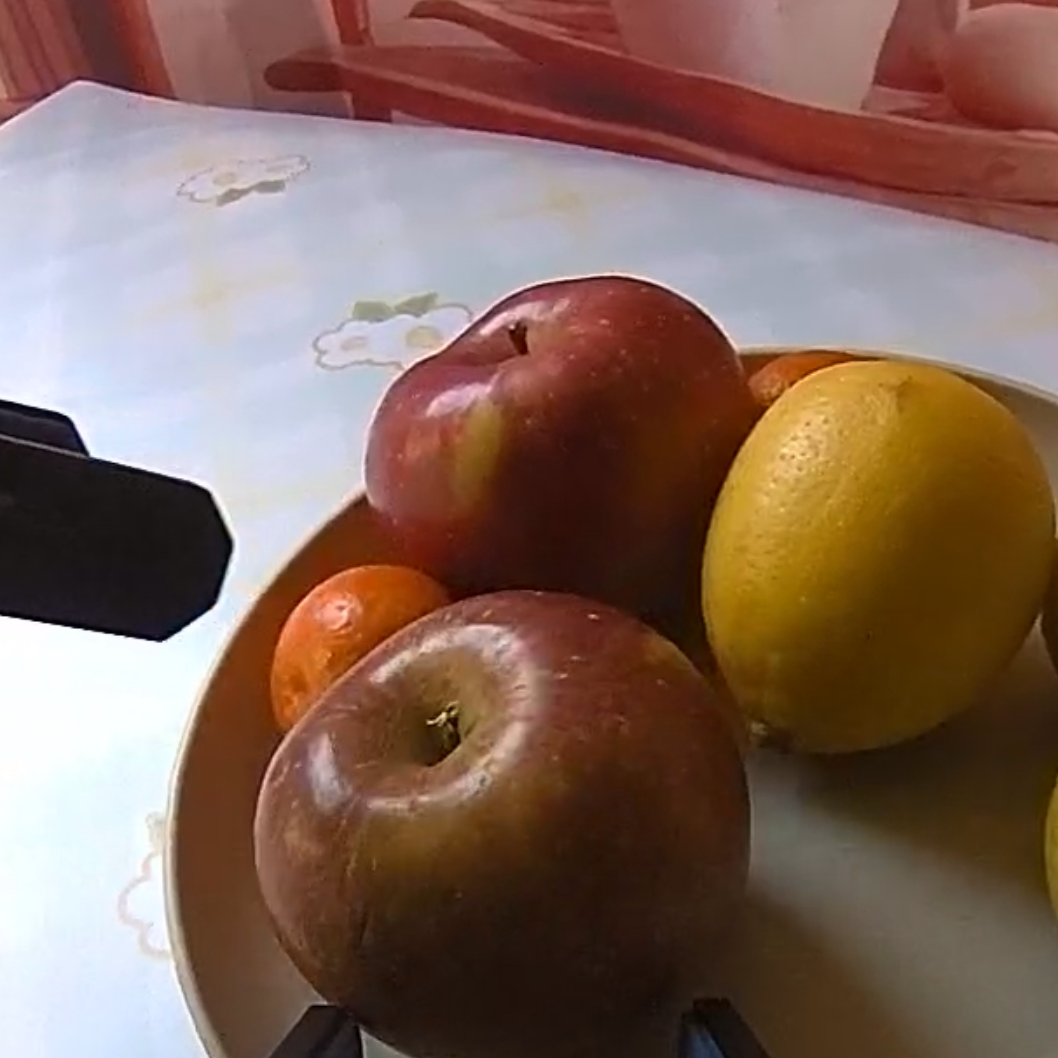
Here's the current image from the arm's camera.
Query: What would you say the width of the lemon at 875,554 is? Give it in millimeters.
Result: Around 53 millimeters across.
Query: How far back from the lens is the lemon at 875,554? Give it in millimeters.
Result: It's about 182 millimeters away.
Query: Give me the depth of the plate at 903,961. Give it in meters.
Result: Roughly 0.194 meters from the viewpoint.
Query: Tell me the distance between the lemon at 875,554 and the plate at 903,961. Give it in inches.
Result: ~2.5 inches
